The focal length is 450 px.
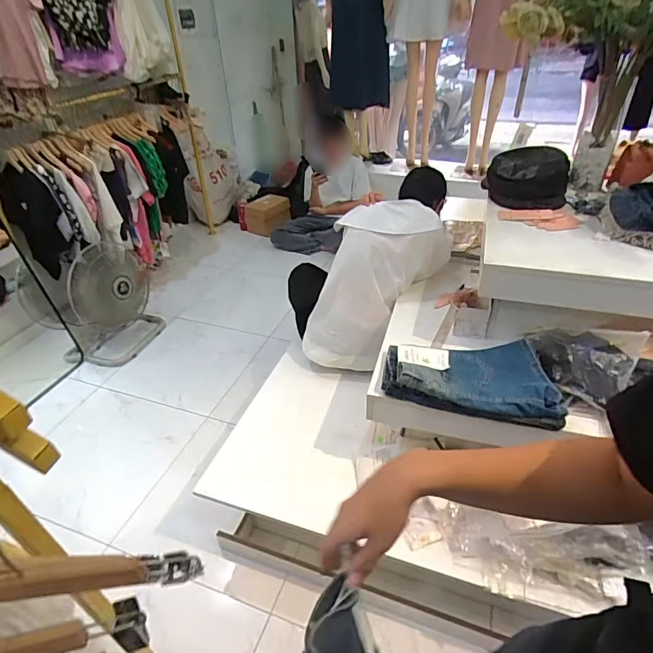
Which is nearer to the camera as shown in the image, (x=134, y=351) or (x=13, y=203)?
(x=13, y=203)

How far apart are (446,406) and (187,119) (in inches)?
92.44

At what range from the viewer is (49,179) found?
1873mm

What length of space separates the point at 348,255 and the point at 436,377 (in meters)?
0.533

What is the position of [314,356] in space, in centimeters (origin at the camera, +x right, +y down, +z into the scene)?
(-4.3, 10.8, 160.2)

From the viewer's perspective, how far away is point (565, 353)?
1.117m

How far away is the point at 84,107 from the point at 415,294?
1864mm

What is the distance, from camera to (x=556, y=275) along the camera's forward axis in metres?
1.085

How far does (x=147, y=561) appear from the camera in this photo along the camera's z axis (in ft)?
1.301

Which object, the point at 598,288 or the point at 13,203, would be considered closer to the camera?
the point at 598,288

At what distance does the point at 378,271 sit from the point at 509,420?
64.5 cm

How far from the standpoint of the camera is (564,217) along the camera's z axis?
130.7cm

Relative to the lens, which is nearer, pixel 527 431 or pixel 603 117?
pixel 527 431

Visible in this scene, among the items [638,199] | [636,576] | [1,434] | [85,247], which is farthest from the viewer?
[85,247]

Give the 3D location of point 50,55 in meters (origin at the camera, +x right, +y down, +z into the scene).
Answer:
(-1.165, -1.142, 1.877)

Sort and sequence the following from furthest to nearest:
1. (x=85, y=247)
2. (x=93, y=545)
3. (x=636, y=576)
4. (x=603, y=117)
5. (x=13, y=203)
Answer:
(x=85, y=247)
(x=13, y=203)
(x=93, y=545)
(x=603, y=117)
(x=636, y=576)

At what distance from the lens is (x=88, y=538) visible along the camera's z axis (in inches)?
57.76

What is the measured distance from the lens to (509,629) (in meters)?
1.229

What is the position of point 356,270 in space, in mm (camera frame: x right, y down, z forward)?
(98, -184, 1455)

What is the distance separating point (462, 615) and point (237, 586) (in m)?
0.664

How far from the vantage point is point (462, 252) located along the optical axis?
1.671 m

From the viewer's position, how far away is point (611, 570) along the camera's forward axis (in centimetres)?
101.1

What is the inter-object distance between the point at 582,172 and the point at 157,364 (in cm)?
190.6
